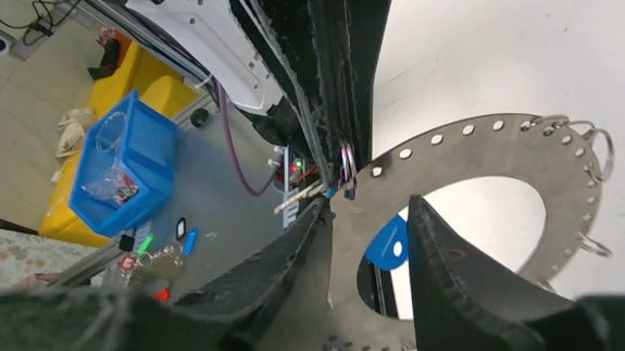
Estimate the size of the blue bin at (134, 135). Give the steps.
True size ~ 24.3 cm
Edge pixels: (77, 215), (171, 122)
Size in pixels = sqrt((171 - 77)**2 + (215 - 122)**2) = 132 px
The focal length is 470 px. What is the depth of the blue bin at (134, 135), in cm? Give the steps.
Distance from the camera = focal length * true size / size in pixels = 470 * 24.3 / 132 = 86.5 cm
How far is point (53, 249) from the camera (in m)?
2.366
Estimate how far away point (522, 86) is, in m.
0.517
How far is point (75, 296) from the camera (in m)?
0.034
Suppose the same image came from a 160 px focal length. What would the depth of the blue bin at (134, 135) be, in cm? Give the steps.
Distance from the camera = focal length * true size / size in pixels = 160 * 24.3 / 132 = 29.5 cm
